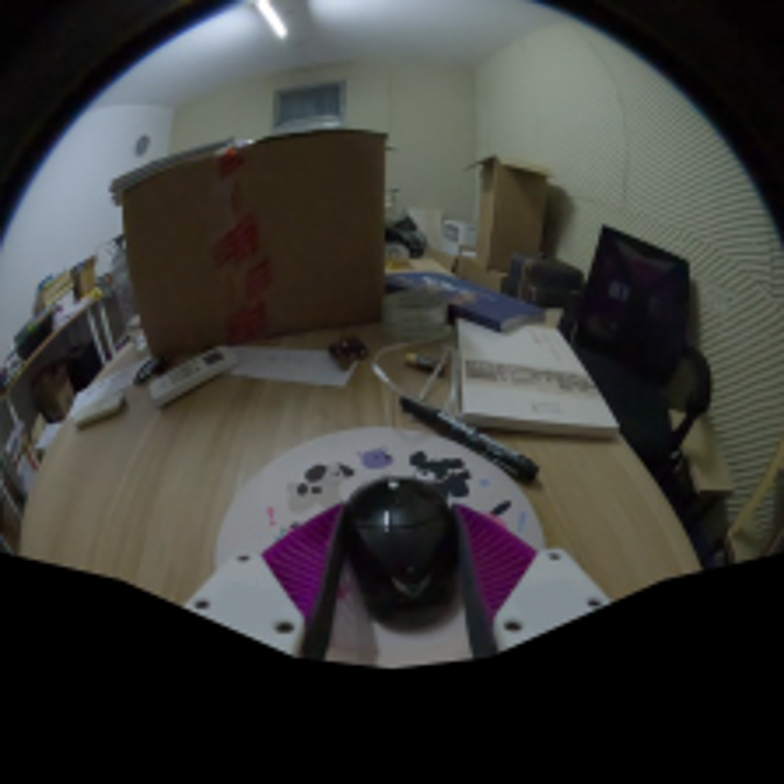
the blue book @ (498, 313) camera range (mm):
459
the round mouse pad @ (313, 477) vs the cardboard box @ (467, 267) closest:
round mouse pad
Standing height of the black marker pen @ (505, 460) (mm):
16
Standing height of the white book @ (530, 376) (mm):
19
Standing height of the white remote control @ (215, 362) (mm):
19
